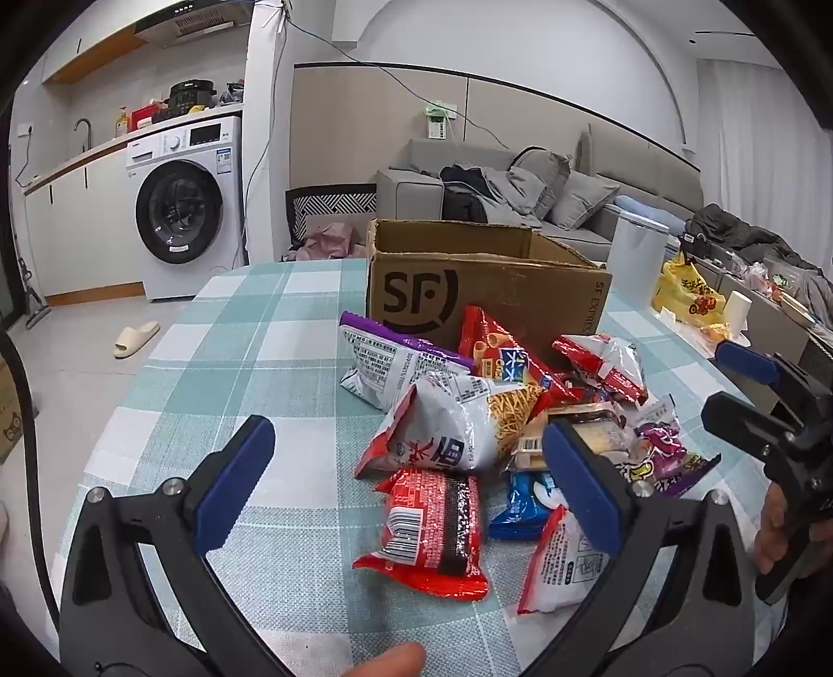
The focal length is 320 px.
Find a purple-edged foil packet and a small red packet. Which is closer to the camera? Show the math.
Purple-edged foil packet: at (391, 360), depth ~ 24.1 cm
Small red packet: at (429, 548), depth ~ 14.1 cm
Comparison: 14.1 < 24.1
Closer to the camera: small red packet
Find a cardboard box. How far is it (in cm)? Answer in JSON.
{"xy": [539, 287], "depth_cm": 27.6}
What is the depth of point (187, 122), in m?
1.14
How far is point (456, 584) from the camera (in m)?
0.13
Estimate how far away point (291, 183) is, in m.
1.94
